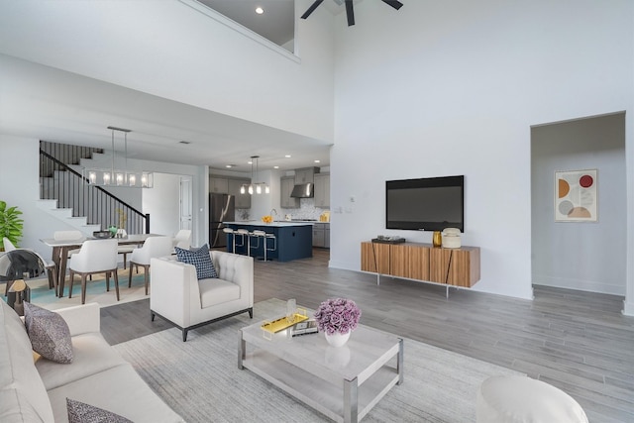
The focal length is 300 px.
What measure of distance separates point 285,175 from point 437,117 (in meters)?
6.73

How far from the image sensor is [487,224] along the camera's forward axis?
4.62m

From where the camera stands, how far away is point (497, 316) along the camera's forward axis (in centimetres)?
367

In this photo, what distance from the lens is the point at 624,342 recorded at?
2943 mm

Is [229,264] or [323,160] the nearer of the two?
[229,264]

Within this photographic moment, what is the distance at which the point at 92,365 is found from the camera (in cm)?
166

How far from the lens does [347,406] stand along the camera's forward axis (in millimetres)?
1722

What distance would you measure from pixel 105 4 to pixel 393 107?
441 centimetres

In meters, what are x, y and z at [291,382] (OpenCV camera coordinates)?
(-0.18, 1.22, 2.17)

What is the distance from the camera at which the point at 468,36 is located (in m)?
4.85

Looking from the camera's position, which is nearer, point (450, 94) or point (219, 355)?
point (219, 355)

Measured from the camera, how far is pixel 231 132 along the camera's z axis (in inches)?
213

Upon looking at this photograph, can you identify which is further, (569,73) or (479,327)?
(569,73)

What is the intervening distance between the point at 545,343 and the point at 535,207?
302 cm

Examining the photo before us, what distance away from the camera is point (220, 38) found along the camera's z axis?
4.24 m

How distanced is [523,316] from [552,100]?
9.49ft

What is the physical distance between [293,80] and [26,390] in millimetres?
5410

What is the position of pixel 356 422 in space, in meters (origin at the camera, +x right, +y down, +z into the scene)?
(0.22, 1.21, 1.74)

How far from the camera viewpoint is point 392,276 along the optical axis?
5301 mm

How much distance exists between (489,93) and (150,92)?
474cm

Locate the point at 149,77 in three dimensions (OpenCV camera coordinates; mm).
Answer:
(-1979, -1576, 3582)

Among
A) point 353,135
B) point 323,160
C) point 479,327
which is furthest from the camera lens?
point 323,160

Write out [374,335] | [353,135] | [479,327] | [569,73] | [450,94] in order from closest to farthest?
[374,335]
[479,327]
[569,73]
[450,94]
[353,135]
